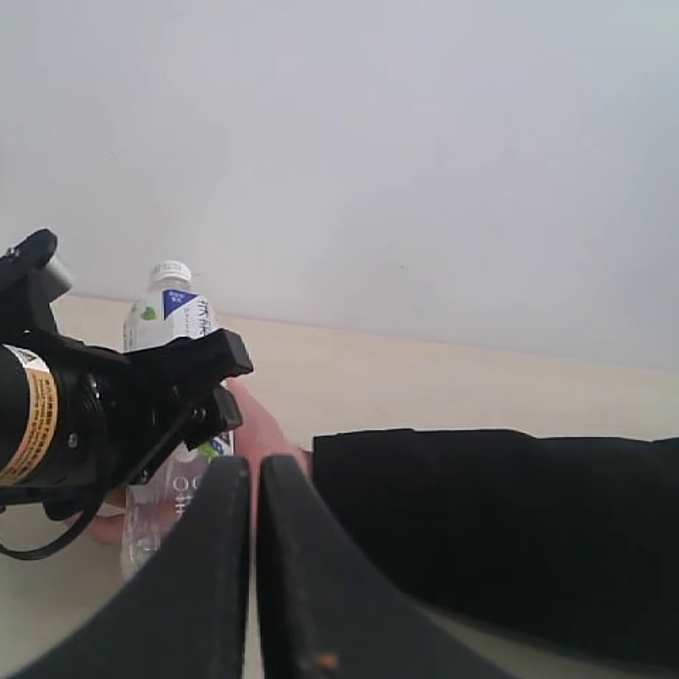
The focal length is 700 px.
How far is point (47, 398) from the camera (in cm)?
25.0
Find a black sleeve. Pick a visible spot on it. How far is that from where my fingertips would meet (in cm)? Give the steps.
Where the fingertips would meet: pixel (259, 507), depth ≈ 12.0 cm
Black sleeve: pixel (562, 541), depth ≈ 34.9 cm
Ahead = object depth − fingertip depth = 34.9 − 12.0 = 22.9 cm
Right of the fingertips ≈ 15.3 cm
Down from the fingertips ≈ 8.0 cm
Distance = √(ahead² + right² + down²) = √(22.9² + 15.3² + 8.0²) = 28.7 cm
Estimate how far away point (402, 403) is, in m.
0.634
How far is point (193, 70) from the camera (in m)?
0.628
